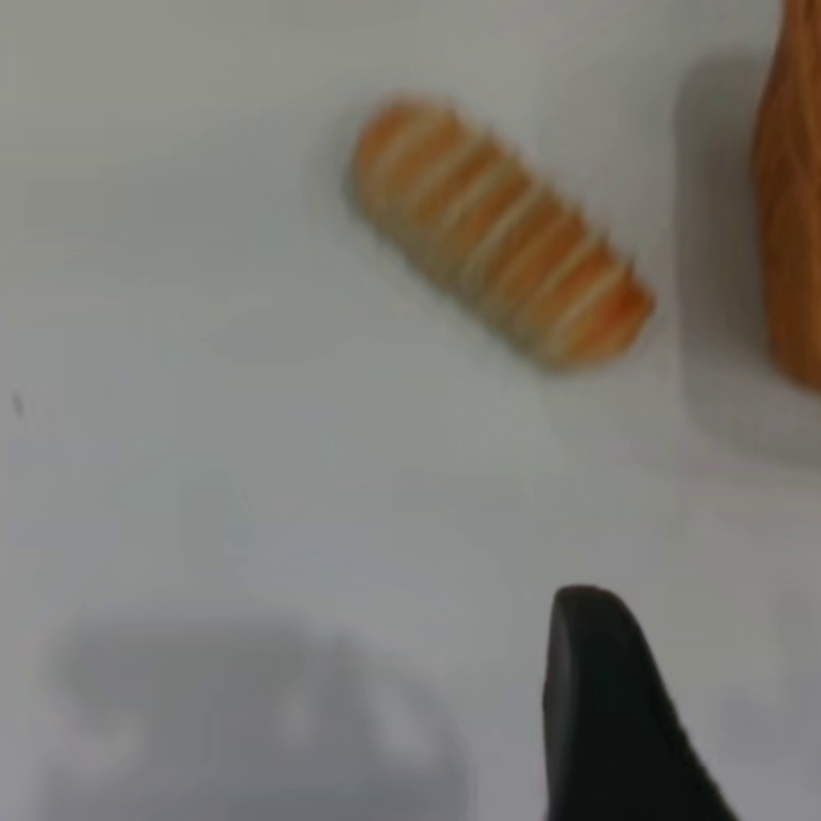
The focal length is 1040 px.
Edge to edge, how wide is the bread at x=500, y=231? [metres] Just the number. 0.062
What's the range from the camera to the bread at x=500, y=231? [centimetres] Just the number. 43.0
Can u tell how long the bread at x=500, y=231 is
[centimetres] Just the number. 14.4
